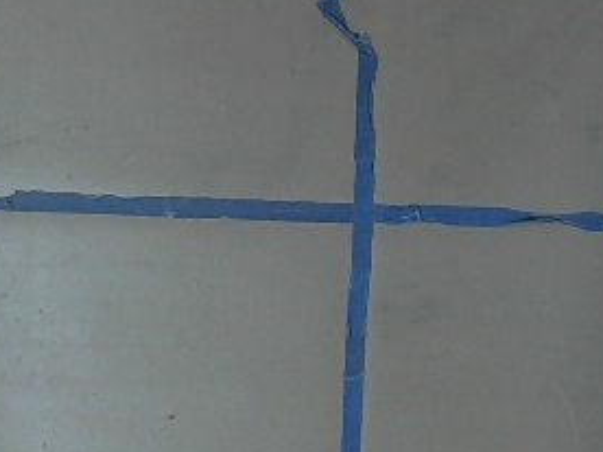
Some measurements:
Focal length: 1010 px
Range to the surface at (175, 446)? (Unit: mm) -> about 524 millimetres
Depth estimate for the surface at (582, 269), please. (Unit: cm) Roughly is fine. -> about 51 centimetres
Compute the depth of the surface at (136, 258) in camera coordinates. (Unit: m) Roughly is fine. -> about 0.51 metres
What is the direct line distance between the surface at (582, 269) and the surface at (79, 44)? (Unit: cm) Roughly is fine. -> about 27 centimetres
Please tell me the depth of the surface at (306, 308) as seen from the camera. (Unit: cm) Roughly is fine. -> about 51 centimetres
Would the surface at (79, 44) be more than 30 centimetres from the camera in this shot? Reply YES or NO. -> YES
